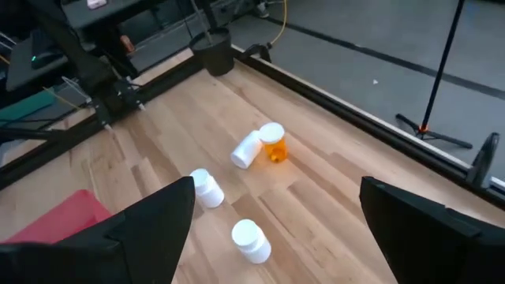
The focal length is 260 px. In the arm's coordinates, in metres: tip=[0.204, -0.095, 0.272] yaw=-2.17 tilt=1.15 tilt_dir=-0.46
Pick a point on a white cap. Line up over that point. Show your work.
White cap: pixel (271, 132)
Going straight down, the gripper lands: below the image
Gap right in the image: about -0.050 m
Gap up in the image: about 0.260 m
Image right, in the arm's axes = (cos(yaw), sin(yaw)) = (cos(-2.17), sin(-2.17)) = (-0.564, -0.826)
Image up, in the arm's axes = (-sin(yaw), cos(yaw)) = (0.826, -0.564)
Move = gap right * image right + gap up * image up = -0.050 * (-0.564, -0.826) + 0.260 * (0.826, -0.564) = (0.243, -0.105) m
Goal = tip + move = (0.204, -0.095) + (0.243, -0.105) = (0.447, -0.200) m
Length of the move = sqrt(0.243^2 + (-0.105)^2) = 0.265 m
Lined up already (within 0.02 m)? 0.265 >= 0.02, so no
